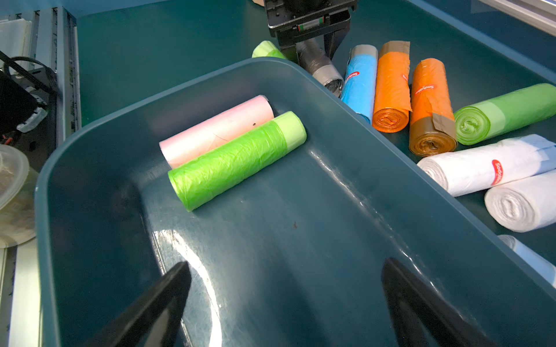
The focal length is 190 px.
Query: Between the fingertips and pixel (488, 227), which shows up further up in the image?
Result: Pixel (488, 227).
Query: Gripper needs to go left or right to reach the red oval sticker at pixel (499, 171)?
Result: Right.
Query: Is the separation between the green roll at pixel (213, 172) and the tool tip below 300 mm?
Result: Yes.
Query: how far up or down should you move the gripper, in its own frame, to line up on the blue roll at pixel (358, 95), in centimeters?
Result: Up: 4.9 cm.
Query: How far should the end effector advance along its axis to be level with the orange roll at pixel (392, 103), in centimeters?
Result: 20.1 cm.
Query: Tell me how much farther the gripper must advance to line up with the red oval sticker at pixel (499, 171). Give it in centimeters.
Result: 12.2 cm.
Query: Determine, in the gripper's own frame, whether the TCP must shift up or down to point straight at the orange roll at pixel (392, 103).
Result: Up.
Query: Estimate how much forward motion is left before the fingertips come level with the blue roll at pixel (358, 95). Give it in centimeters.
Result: 21.1 cm.
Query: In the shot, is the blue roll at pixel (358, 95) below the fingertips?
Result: No.
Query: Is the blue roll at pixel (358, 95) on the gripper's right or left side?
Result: Right.
